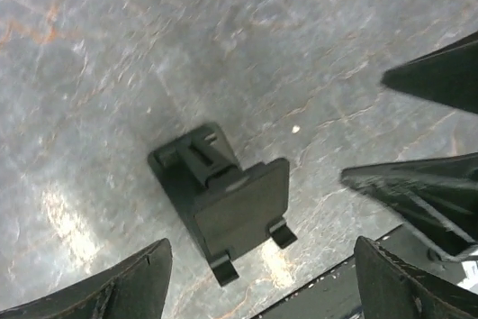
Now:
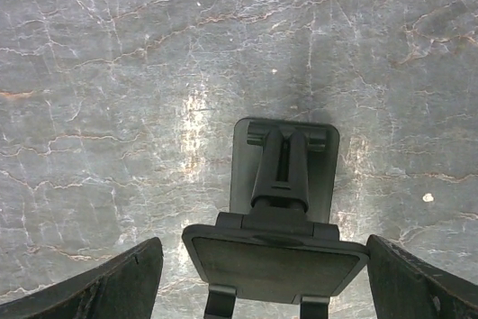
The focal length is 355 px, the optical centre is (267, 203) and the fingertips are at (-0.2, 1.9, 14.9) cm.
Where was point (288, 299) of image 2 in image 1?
[263, 236]
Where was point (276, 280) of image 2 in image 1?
[251, 219]
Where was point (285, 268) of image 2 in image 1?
[252, 203]
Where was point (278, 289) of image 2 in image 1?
[254, 228]
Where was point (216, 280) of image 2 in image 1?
[215, 252]
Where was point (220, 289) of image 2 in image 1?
[218, 262]
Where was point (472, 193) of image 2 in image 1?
[317, 110]
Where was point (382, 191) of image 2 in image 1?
[267, 143]
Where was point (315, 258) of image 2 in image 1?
[263, 181]
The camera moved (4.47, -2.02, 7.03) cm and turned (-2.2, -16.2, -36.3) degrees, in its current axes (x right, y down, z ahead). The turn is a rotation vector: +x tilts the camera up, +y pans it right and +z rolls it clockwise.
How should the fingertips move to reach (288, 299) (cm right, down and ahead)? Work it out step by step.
Match in image 1: (263, 236)
Lens distortion: small
Corrected for the turn = (263, 236) rotated by (2.2, 16.2, 36.3) degrees = (343, 246)
Parallax in x = 343 - 288 = 55 px
Pixels from centre = 343 - 267 = 76 px
Depth = (focal length * move right - pixels from centre * move ahead) / parallax = (355 * 4.47 - 76 * 7.03) / 55 = (1586.85 - 534.28) / 55 = 1052.57 / 55 = 19.1 cm
Right of the camera = (x - centre x) * depth / focal length = (288 - 267) * 19.1 / 355 = 1.1 cm
Down from the camera = (y - centre y) * depth / focal length = (299 - 203) * 19.1 / 355 = 5.2 cm
From the fingertips = (right, down, depth) - fingertips = (1.1, 5.2, 19.1) - (-0.2, 1.9, 14.9) = (1.3, 3.3, 4.2) cm
If I closed now, would that point be between the fingertips? no
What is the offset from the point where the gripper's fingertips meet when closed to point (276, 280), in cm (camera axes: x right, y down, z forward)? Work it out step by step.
Match in image 1: (251, 219)
Lens distortion: small
Corrected for the turn = (251, 219) rotated by (2.2, 16.2, 36.3) degrees = (344, 225)
Parallax in x = 344 - 276 = 68 px
Pixels from centre = 344 - 267 = 77 px
Depth = (focal length * move right - pixels from centre * move ahead) / parallax = (355 * 4.47 - 77 * 7.03) / 68 = (1586.85 - 541.31) / 68 = 1045.54 / 68 = 15.4 cm
Right of the camera = (x - centre x) * depth / focal length = (276 - 267) * 15.4 / 355 = 0.4 cm
Down from the camera = (y - centre y) * depth / focal length = (280 - 203) * 15.4 / 355 = 3.3 cm
From the fingertips = (right, down, depth) - fingertips = (0.4, 3.3, 15.4) - (-0.2, 1.9, 14.9) = (0.6, 1.4, 0.5) cm
If I closed now, would that point be between the fingertips? maybe
